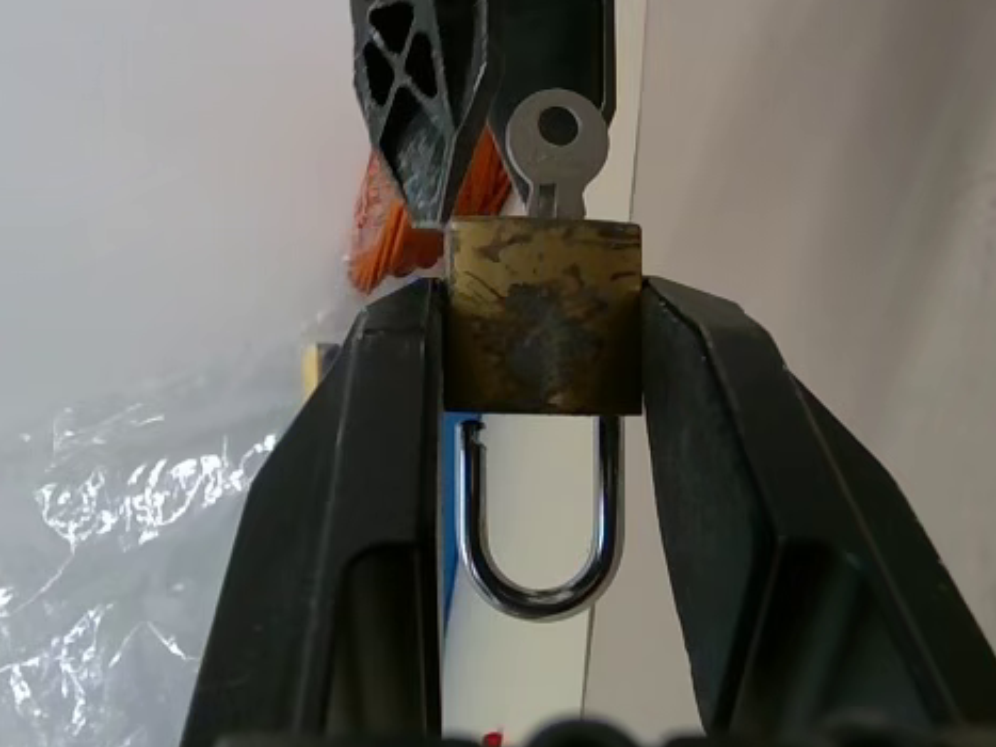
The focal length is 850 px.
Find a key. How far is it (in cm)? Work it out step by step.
Location: (553, 156)
Edge pixels: (503, 139), (602, 164)
Span in pixels = sqrt((602 - 503)^2 + (164 - 139)^2) = 102 px
Physical span: about 1.3 cm
Depth = focal length * physical span / span in pixels = 850 * 1.3 / 102 = 10.8 cm
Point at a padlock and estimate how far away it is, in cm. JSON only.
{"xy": [540, 314], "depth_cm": 9.8}
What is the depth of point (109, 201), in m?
0.67
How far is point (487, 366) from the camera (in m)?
0.10
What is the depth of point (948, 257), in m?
0.19
